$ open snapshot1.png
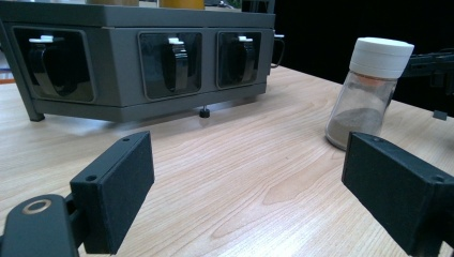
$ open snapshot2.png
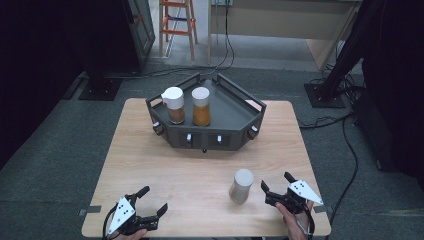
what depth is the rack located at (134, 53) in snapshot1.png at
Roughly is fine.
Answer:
Approx. 25 centimetres
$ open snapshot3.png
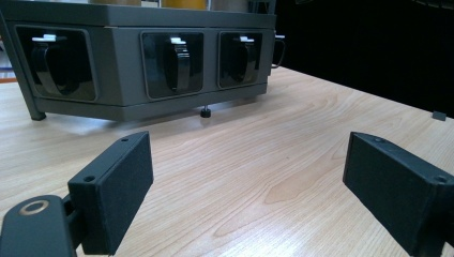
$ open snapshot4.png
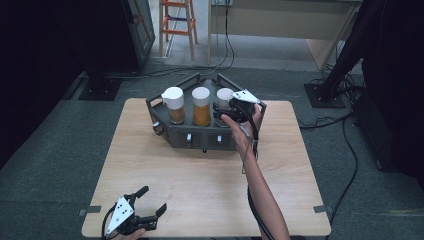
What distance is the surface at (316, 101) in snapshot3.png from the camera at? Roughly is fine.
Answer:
Approx. 46 centimetres
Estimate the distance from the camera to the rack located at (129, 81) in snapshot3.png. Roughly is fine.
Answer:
Approx. 26 centimetres
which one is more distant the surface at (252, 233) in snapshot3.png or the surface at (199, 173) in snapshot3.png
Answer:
The surface at (199, 173) in snapshot3.png
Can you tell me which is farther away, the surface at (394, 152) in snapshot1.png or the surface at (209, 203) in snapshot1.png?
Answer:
The surface at (209, 203) in snapshot1.png
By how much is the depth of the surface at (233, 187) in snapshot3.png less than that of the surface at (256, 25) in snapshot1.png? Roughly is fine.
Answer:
12 centimetres
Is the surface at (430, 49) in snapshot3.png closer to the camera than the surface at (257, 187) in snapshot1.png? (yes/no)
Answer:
No
